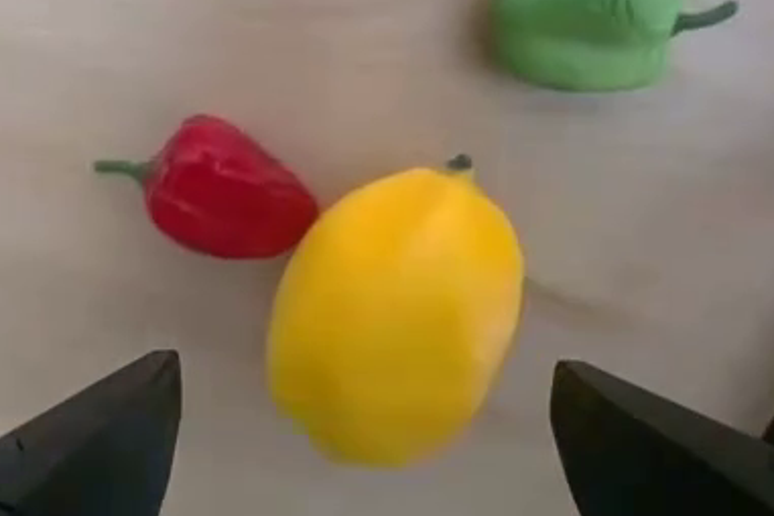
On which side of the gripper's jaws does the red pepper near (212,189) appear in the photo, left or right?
left
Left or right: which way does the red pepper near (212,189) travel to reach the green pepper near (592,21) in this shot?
right
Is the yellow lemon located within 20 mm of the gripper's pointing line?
yes
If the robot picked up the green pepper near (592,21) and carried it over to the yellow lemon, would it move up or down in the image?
down
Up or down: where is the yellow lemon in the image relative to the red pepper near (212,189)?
down
